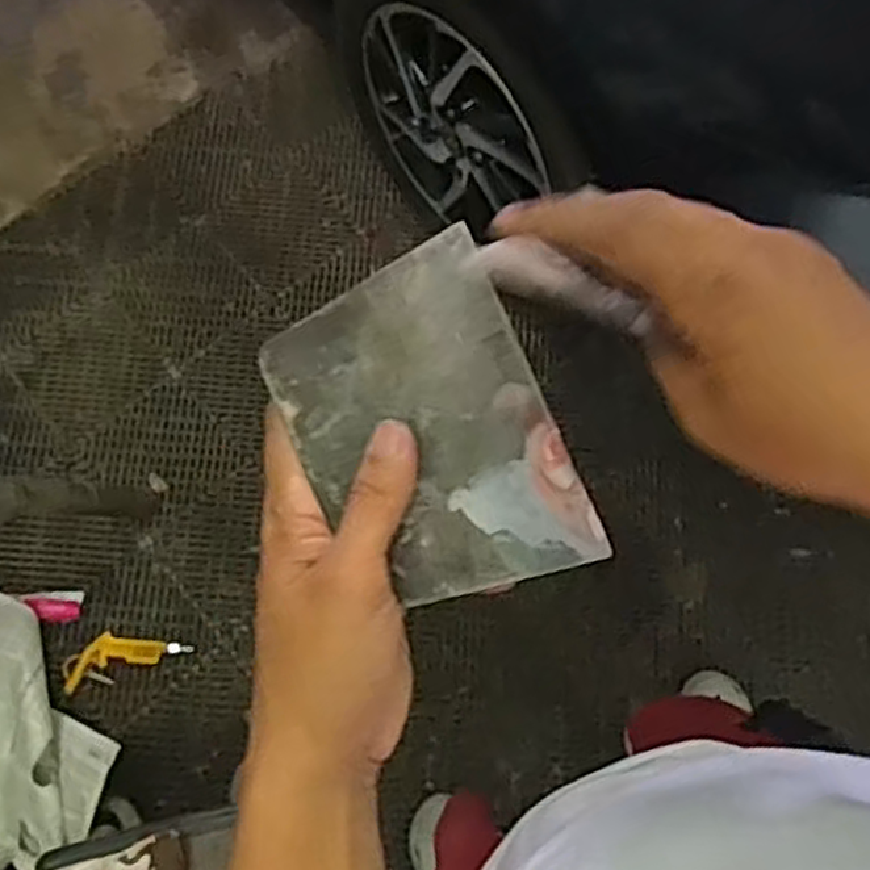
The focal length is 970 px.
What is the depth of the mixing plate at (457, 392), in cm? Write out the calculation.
Edge pixels: (372, 274), (512, 585)
True size ≈ 13.7 cm
Apparent size = √((512 - 372)² + (585 - 274)²) = 341 px
Distance from the camera = focal length · true size / apparent size = 970 · 13.7 / 341 = 39.0 cm
